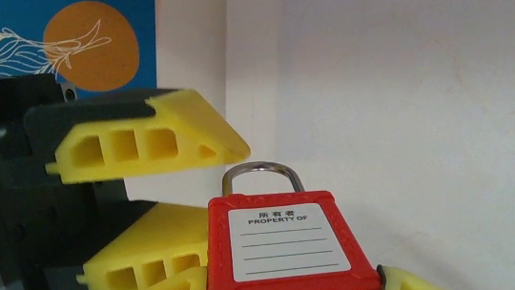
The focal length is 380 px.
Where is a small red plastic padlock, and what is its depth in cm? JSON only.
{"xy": [287, 259], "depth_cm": 8.5}
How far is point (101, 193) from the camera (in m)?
0.172
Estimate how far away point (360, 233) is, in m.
0.278
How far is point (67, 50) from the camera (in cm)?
66.8
